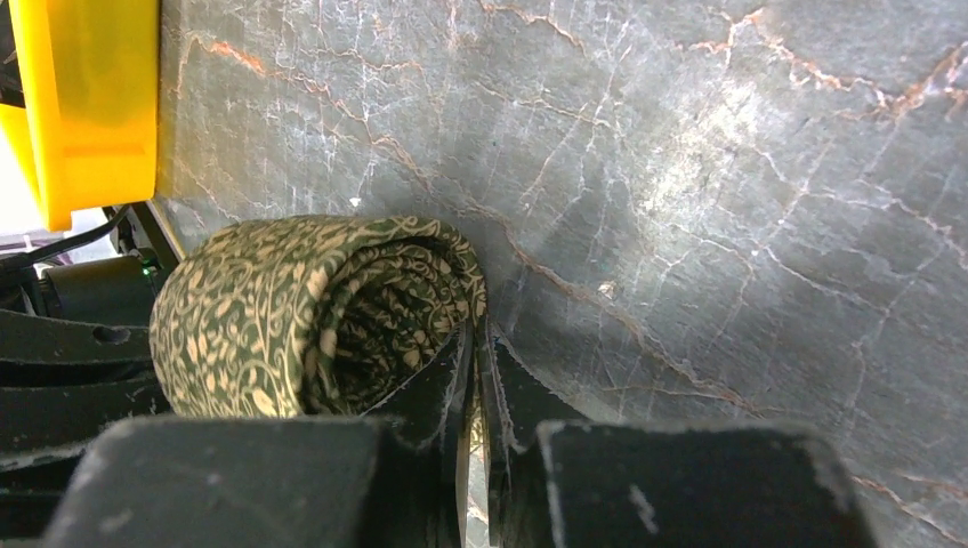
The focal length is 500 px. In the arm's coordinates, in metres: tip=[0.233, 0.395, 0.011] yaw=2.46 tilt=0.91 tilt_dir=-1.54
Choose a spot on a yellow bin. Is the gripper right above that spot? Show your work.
Yellow bin: at (82, 136)
Going straight down, the gripper lands at: (476, 331)
Offset right in the image ≈ -0.271 m
Offset up in the image ≈ 0.061 m
Image right, in the arm's axes = (cos(yaw), sin(yaw)) = (cos(2.46), sin(2.46)) = (-0.777, 0.630)
Image up, in the arm's axes = (-sin(yaw), cos(yaw)) = (-0.630, -0.777)
Move = offset right × image right + offset up × image up = -0.271 × (-0.777, 0.630) + 0.061 × (-0.630, -0.777) = (0.172, -0.218) m
Goal = tip + move = (0.233, 0.395) + (0.172, -0.218) = (0.405, 0.177) m
Distance to move = √(0.172² + (-0.218)²) = 0.278 m
Lined up (within 0.02 m)? 0.278 ≥ 0.02, so no
